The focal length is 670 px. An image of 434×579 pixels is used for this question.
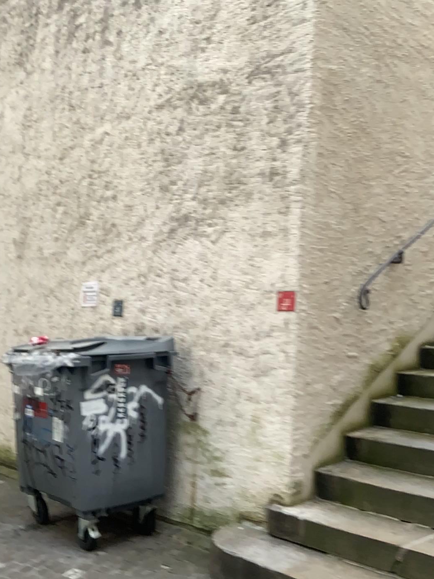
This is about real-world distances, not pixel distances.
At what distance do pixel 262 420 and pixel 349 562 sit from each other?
3.10 feet

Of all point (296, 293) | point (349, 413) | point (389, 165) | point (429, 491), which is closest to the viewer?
point (429, 491)

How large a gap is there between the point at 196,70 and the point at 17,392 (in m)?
2.68

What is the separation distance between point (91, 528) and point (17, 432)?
0.97 meters

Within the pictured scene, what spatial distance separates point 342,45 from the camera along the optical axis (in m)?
4.31

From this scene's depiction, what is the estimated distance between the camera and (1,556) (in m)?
4.10

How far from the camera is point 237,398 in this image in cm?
423

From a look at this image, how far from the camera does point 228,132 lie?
455cm

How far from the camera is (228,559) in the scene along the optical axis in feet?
12.2

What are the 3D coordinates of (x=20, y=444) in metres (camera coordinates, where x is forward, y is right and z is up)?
(4.70, -1.40, -1.10)

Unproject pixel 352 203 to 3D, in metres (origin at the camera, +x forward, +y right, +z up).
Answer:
(4.36, 0.88, 0.56)

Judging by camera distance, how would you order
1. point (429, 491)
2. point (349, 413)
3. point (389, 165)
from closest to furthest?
point (429, 491) → point (349, 413) → point (389, 165)

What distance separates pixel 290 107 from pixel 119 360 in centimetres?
192

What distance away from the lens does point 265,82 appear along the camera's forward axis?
4.31m

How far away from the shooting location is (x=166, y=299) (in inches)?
193

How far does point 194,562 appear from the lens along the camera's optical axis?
12.7 feet

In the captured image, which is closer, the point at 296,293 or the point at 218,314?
the point at 296,293

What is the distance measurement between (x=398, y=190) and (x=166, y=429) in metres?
2.34

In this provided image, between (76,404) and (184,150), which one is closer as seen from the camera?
(76,404)

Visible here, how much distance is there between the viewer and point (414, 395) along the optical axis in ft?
15.1

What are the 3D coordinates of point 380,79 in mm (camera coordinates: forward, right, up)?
(4566, 1112, 1435)

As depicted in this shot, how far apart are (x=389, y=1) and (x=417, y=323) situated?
2281 millimetres
